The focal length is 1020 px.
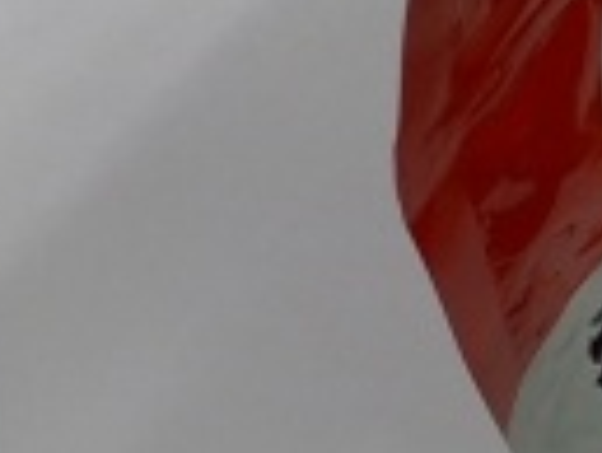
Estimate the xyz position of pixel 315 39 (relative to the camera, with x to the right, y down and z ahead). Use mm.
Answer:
(4, -65, 353)

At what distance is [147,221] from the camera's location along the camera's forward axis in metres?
0.309

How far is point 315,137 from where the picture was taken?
1.070 feet

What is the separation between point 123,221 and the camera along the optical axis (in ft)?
1.016

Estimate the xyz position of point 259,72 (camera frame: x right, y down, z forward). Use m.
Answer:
(-0.015, -0.052, 0.345)

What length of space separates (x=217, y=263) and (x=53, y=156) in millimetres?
73

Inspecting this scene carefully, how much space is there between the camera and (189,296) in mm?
292

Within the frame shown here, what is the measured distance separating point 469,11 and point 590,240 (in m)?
0.048

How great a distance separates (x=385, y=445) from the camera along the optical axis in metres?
0.260

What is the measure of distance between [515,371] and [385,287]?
0.148 m

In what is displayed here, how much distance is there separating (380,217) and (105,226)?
8.4 centimetres

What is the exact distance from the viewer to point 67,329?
28.7cm

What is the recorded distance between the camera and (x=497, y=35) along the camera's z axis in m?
0.115

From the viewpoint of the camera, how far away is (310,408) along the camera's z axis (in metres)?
0.268

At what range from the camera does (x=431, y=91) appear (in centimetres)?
11.2

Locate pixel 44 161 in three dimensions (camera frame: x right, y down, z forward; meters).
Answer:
(-0.084, -0.021, 0.327)
